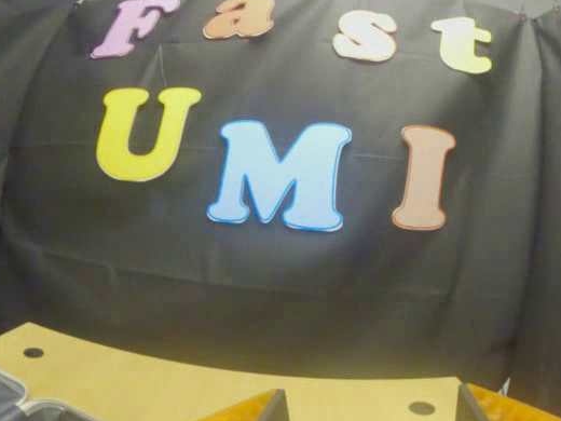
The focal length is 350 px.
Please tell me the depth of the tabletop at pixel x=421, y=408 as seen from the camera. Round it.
54 centimetres

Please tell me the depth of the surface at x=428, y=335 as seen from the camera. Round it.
76 centimetres

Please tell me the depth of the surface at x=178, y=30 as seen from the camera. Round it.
93 centimetres

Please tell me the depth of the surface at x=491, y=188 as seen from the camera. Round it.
75 centimetres

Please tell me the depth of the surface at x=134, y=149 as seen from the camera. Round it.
89 centimetres

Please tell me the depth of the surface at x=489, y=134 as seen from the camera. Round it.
78 centimetres

